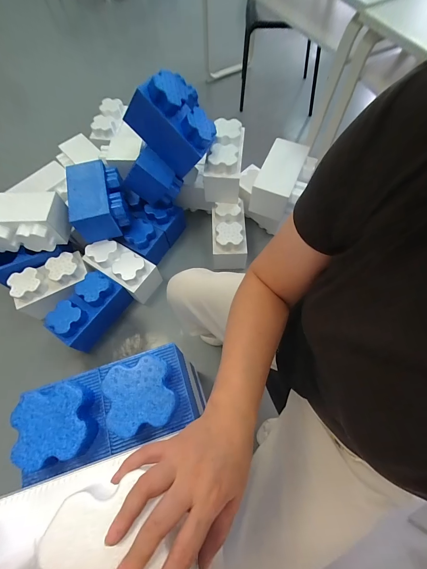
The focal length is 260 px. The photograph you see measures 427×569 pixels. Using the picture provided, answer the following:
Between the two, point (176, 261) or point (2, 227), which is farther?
point (176, 261)

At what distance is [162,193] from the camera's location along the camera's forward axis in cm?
108.5

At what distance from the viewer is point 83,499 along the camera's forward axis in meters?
0.233

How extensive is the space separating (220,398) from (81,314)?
0.858 m

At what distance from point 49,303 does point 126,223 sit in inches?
18.23

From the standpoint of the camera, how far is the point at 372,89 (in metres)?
0.949

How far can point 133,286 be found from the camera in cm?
105.8

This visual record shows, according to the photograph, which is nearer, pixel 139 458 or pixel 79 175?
pixel 139 458

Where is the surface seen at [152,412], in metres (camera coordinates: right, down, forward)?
(-0.100, 0.210, 0.422)

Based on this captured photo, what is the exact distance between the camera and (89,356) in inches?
41.84

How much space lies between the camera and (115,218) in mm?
1001

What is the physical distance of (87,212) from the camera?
95.9 centimetres

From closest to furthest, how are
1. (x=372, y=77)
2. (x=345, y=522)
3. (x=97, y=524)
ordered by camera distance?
1. (x=97, y=524)
2. (x=345, y=522)
3. (x=372, y=77)

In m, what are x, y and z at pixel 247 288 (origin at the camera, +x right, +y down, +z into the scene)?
(0.050, 0.006, 0.378)

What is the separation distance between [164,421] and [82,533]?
0.654 ft

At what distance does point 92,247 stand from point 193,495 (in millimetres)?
1046

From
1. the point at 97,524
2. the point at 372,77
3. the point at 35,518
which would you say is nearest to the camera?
the point at 97,524

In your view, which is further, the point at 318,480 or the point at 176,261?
the point at 176,261

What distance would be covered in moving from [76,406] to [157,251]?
0.858m

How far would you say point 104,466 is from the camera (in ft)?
0.921

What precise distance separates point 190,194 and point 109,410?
3.354 feet

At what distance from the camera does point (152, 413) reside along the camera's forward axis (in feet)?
1.382

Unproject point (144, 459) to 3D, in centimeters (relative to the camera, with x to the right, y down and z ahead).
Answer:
(-6.7, 17.0, 25.0)
